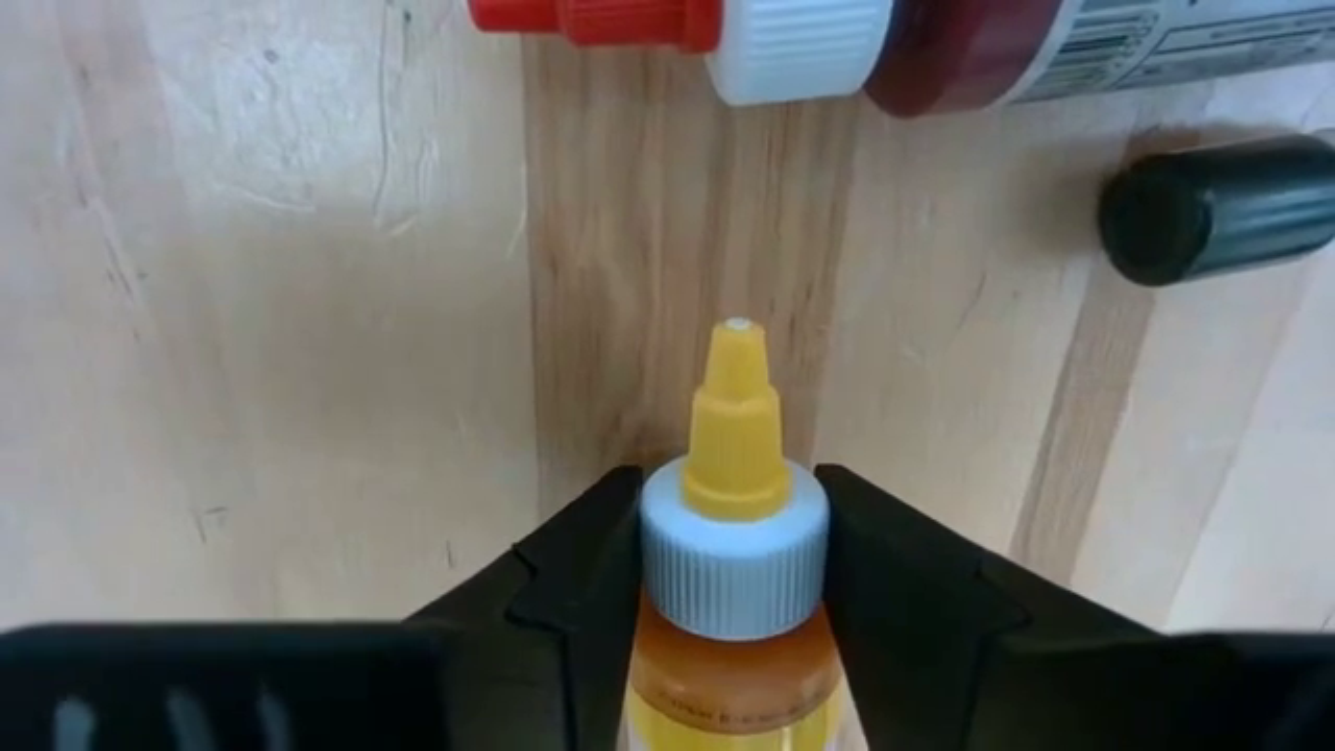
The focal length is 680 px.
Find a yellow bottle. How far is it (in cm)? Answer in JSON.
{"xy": [735, 660], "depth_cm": 9.1}
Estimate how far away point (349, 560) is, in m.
0.112
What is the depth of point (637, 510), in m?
0.091
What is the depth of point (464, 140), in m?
0.088
